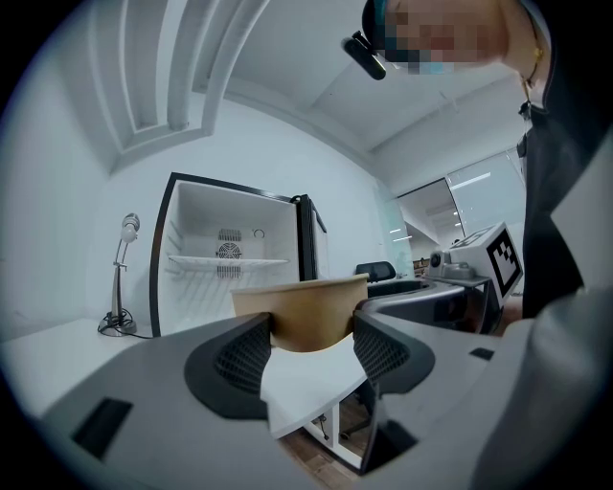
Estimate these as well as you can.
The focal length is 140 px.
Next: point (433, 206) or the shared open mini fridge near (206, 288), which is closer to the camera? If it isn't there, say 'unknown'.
That would be the shared open mini fridge near (206, 288).
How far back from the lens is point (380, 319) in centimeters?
7.2 centimetres, roughly.
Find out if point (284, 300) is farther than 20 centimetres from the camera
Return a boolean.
False
